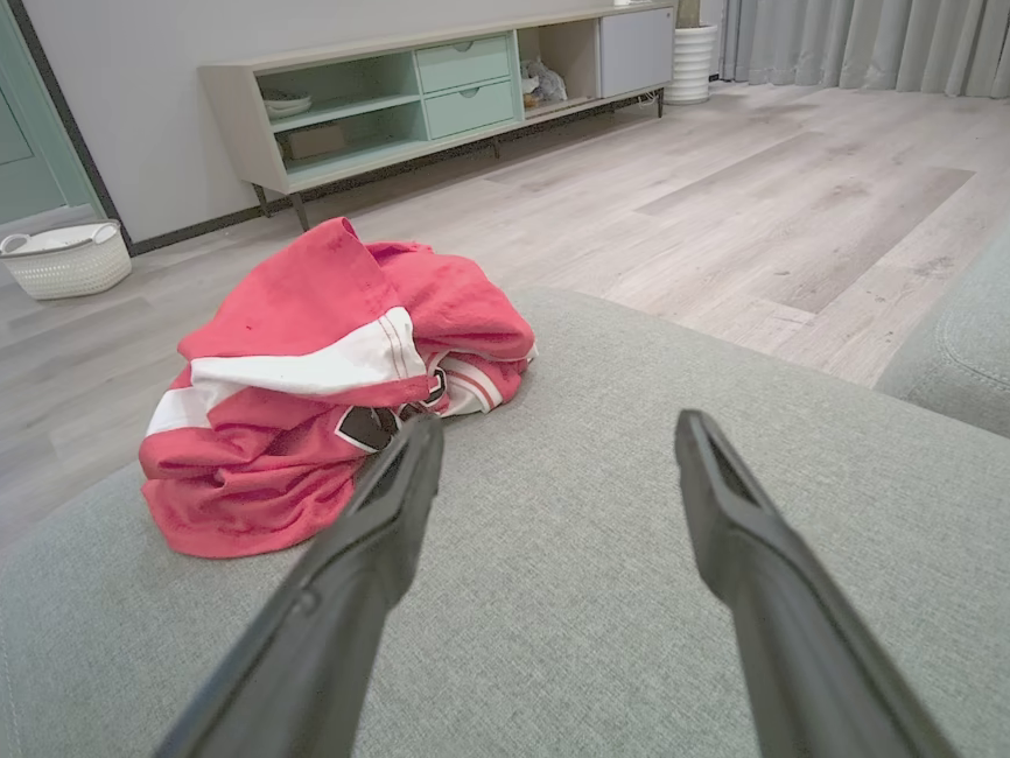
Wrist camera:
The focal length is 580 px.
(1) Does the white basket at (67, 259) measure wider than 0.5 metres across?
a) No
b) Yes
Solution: a
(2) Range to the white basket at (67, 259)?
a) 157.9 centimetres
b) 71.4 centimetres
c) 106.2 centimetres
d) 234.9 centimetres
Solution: a
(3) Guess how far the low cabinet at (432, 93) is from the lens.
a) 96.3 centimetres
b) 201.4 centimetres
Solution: b
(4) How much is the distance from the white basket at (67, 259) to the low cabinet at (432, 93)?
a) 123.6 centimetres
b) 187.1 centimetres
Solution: a
